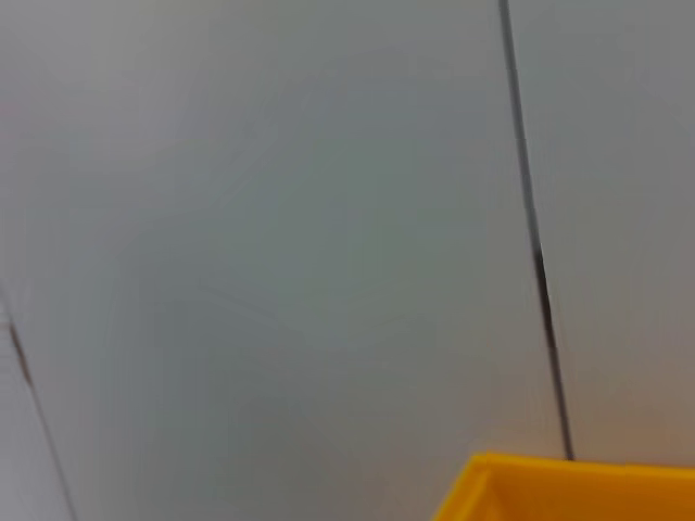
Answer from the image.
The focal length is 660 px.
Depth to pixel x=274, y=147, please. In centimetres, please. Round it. Roughly 35 cm.
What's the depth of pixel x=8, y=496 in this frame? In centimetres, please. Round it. Roughly 58 cm.
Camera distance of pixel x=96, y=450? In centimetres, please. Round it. Roughly 50 cm.
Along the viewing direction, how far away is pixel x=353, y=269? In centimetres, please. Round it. Roughly 35 cm.
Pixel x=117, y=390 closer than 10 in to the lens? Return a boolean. False
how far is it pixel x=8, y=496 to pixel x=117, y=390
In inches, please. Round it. Roughly 8 in.
